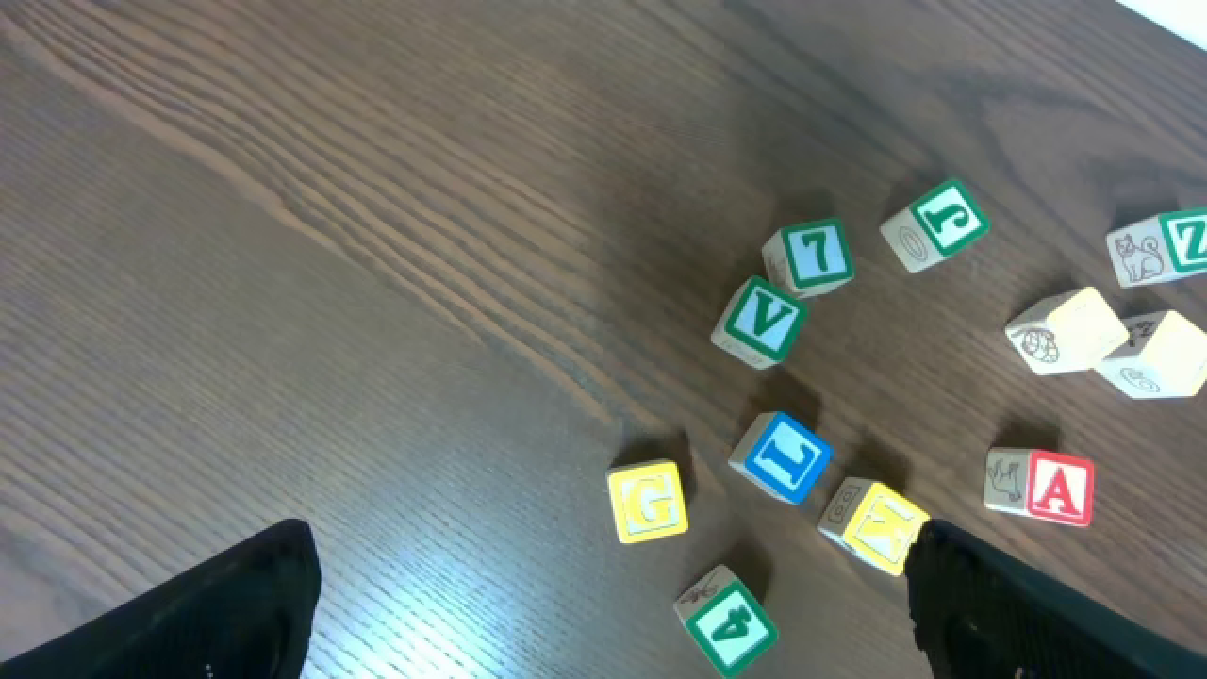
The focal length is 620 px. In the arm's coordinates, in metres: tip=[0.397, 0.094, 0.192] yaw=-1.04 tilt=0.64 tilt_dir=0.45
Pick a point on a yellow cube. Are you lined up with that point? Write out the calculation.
Yellow cube: at (644, 483)
Going straight down, the gripper lands at: (579, 485)
Offset right in the image ≈ 0.027 m
Offset up in the image ≈ 0.003 m
Image right, in the arm's axes = (cos(yaw), sin(yaw)) = (cos(-1.04), sin(-1.04)) = (0.506, -0.862)
Image up, in the arm's axes = (-sin(yaw), cos(yaw)) = (0.862, 0.506)
Move = offset right · image right + offset up · image up = 0.027 · (0.506, -0.862) + 0.003 · (0.862, 0.506) = (0.016, -0.022) m
New position = tip + move = (0.397, 0.094) + (0.016, -0.022) = (0.413, 0.072) m
Distance to move = √(0.016² + (-0.022)²) = 0.027 m
Lined up (within 0.02 m)? 0.027 ≥ 0.02, so no
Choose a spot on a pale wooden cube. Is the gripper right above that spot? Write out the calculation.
Pale wooden cube: at (1158, 246)
Going straight down, the gripper lands at: (579, 485)
Offset right in the image ≈ 0.276 m
Offset up in the image ≈ 0.114 m
Image right, in the arm's axes = (cos(yaw), sin(yaw)) = (cos(-1.04), sin(-1.04)) = (0.506, -0.862)
Image up, in the arm's axes = (-sin(yaw), cos(yaw)) = (0.862, 0.506)
Move = offset right · image right + offset up · image up = 0.276 · (0.506, -0.862) + 0.114 · (0.862, 0.506) = (0.238, -0.180) m
New position = tip + move = (0.397, 0.094) + (0.238, -0.180) = (0.635, -0.086) m
Distance to move = √(0.238² + (-0.180)²) = 0.298 m
Lined up (within 0.02 m)? 0.298 ≥ 0.02, so no
